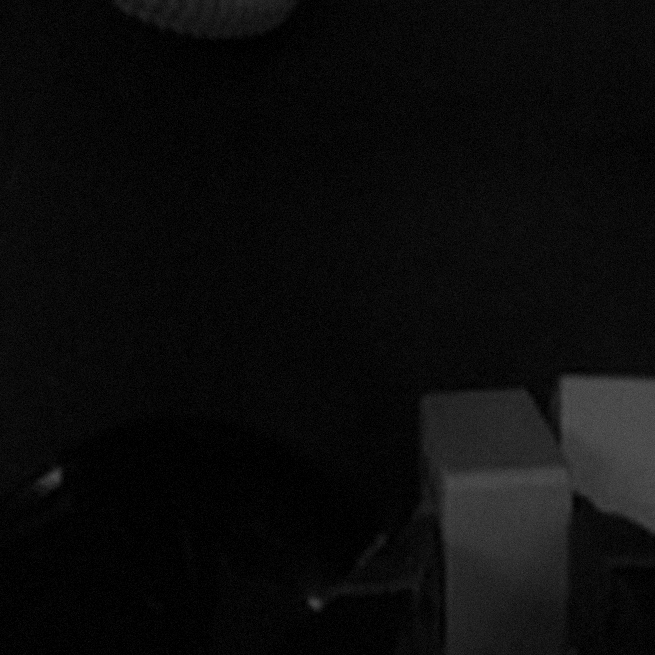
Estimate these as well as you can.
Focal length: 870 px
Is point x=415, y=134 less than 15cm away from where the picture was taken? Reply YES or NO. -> NO
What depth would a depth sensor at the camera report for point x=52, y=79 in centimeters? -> 23.2cm
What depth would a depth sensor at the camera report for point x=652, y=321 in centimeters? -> 19.4cm
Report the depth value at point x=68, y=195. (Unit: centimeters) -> 22.1cm
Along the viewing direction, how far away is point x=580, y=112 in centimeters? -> 21.3cm
